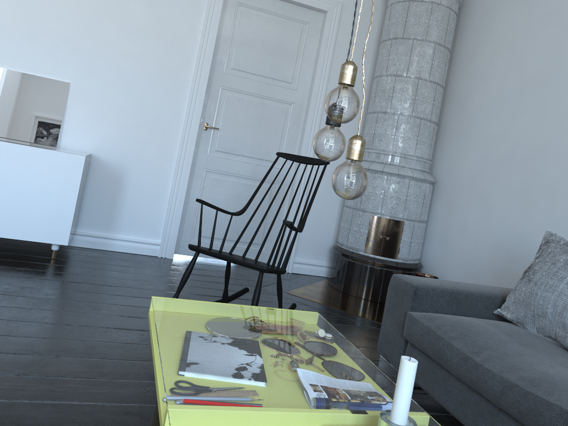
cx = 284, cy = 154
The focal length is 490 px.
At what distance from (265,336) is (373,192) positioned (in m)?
6.36

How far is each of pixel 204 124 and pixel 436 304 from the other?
8.20 feet

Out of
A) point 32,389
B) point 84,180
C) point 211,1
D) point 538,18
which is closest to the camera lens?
point 32,389

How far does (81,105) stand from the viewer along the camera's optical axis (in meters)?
3.79

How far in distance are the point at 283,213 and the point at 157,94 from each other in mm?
1494

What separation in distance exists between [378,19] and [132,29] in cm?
220

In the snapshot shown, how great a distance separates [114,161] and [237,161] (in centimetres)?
101

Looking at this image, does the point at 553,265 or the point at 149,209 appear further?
the point at 149,209

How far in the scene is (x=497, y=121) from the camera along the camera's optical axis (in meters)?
3.60

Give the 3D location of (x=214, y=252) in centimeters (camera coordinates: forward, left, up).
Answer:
(256, 36, -51)

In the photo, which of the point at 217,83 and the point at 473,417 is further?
the point at 217,83

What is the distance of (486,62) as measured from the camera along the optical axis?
12.6ft

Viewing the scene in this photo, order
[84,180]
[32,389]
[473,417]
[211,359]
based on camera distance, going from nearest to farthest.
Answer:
[32,389]
[473,417]
[84,180]
[211,359]

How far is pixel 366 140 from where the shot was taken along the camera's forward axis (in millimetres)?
4146

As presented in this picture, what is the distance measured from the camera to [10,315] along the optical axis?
2.25 m

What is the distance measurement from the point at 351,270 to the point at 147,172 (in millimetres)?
1830

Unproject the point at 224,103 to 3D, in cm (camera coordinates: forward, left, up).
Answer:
(418, 51, 44)

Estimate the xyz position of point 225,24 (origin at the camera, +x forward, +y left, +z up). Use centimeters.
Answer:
(417, 50, 111)

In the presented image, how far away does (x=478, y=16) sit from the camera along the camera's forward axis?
404cm

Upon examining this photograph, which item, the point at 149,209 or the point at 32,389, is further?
the point at 149,209

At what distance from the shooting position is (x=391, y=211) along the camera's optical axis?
388 centimetres

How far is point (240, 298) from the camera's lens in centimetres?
322

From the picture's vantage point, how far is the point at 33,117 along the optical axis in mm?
3660
